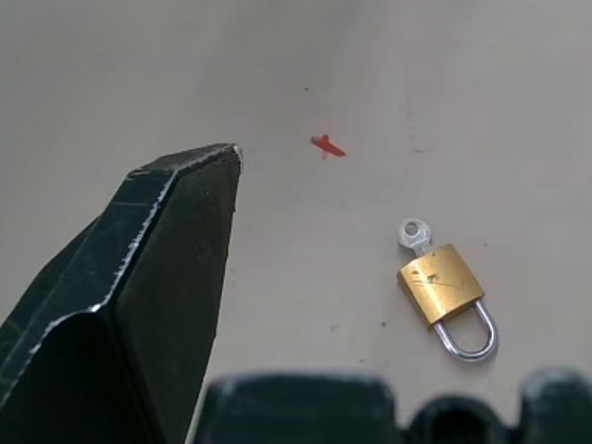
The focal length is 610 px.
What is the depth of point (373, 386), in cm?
4.9
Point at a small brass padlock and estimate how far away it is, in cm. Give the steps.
Position in the image: (437, 281)
Opposite edges: (401, 228), (489, 354)
Apparent size = sqrt((489 - 401)^2 + (354 - 228)^2) = 154 px
Actual size ≈ 5.4 cm
Distance = focal length * actual size / apparent size = 610 * 5.4 / 154 = 21.4 cm
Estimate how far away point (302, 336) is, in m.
0.20
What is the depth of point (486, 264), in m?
0.22
